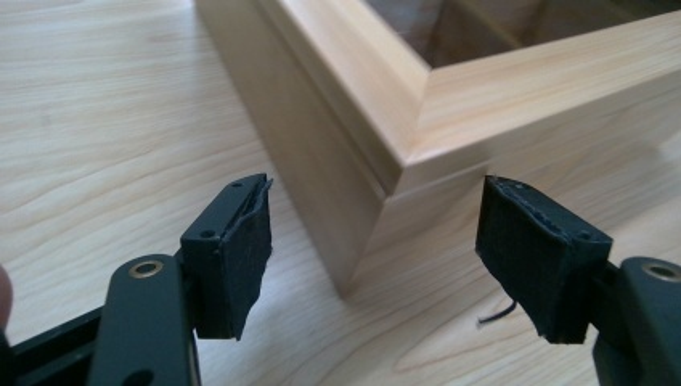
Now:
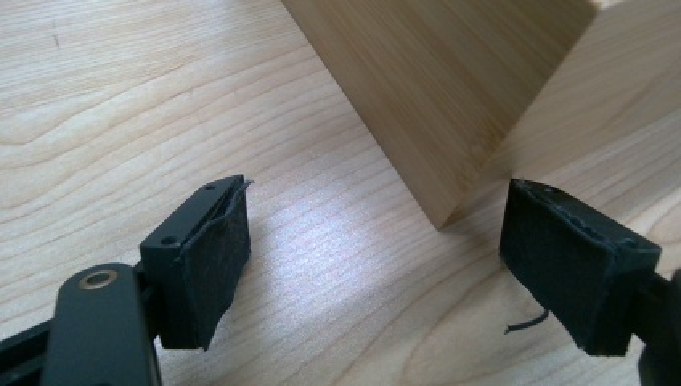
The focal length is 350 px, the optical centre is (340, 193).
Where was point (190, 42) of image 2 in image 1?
[160, 130]
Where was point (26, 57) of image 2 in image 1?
[19, 134]
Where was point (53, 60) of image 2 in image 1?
[42, 138]
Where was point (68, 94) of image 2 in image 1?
[51, 169]
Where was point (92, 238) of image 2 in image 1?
[59, 296]
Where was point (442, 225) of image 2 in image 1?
[339, 298]
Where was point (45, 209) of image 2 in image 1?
[21, 269]
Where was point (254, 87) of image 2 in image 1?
[208, 173]
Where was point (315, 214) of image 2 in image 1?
hidden
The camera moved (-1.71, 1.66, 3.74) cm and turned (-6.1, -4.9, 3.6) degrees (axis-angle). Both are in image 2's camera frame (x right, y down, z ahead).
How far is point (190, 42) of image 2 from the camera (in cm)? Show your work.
Same point in image 1: (160, 130)
Lens distortion: small
With the camera's turn undone = (160, 130) rotated by (6.1, 4.9, -3.6) degrees = (188, 104)
Parallax in y = 104 - 42 = 62 px
Pixels from centre = 104 - 193 = -89 px
Depth = (focal length × move down - pixels from centre × move ahead) / parallax = (350 × 1.66 - (-89) × 3.74) / 62 = (581 - (-332.86)) / 62 = 913.86 / 62 = 14.7 cm
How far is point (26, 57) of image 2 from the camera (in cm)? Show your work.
Same point in image 1: (19, 134)
Lens distortion: small
With the camera's turn undone = (19, 134) rotated by (6.1, 4.9, -3.6) degrees = (61, 119)
Parallax in y = 119 - 57 = 62 px
Pixels from centre = 119 - 193 = -74 px
Depth = (focal length × move down - pixels from centre × move ahead) / parallax = (350 × 1.66 - (-74) × 3.74) / 62 = (581 - (-276.76)) / 62 = 857.76 / 62 = 13.8 cm
